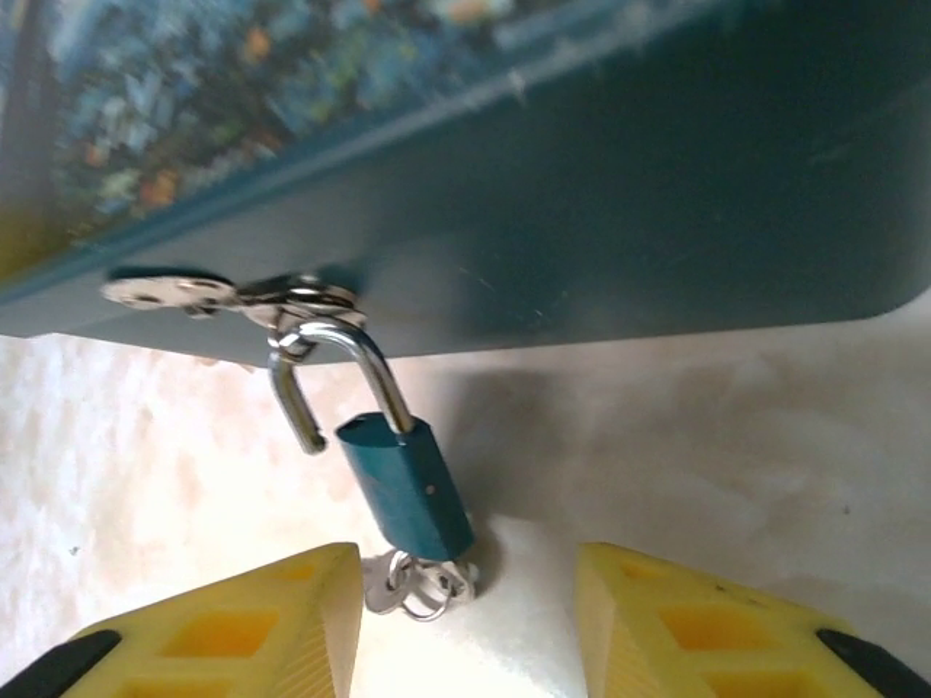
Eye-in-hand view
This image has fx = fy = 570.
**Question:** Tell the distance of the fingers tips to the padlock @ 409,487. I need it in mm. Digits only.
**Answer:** 17

